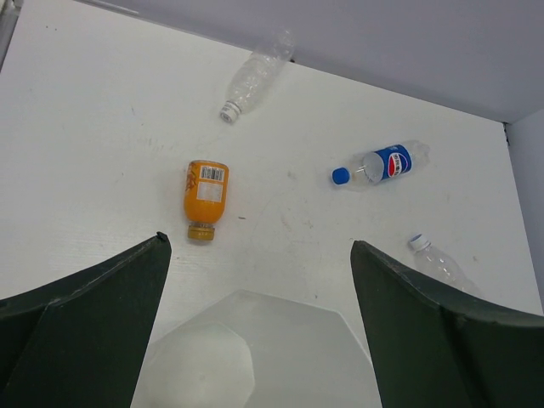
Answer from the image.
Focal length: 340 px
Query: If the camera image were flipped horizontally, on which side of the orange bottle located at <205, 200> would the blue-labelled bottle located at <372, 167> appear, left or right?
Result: left
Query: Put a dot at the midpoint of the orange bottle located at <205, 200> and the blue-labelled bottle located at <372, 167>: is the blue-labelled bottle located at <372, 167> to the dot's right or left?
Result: right
